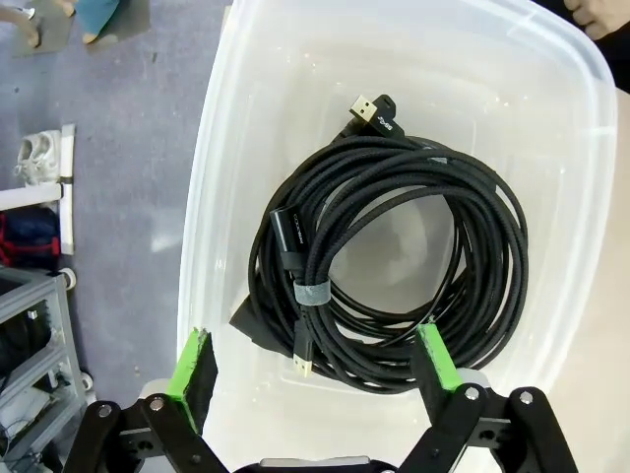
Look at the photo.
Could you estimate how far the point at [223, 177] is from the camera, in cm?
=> Approximately 17.5 cm.
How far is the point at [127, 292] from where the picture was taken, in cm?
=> Somewhere near 123.0 cm.
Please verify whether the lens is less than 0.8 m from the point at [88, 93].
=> no
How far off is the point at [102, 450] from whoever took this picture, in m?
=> It's about 0.071 m away.
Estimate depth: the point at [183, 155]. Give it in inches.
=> That's 44.4 in.
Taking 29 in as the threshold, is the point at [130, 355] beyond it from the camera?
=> yes
